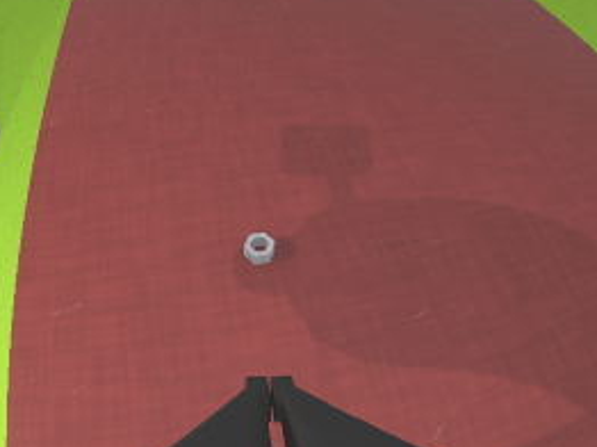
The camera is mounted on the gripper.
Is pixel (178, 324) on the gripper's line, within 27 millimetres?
no
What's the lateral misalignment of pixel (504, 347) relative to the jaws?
right: 175 millimetres
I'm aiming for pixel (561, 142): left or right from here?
right
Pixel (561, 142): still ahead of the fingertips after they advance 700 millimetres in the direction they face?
no
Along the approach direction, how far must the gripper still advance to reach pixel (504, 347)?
roughly 142 millimetres
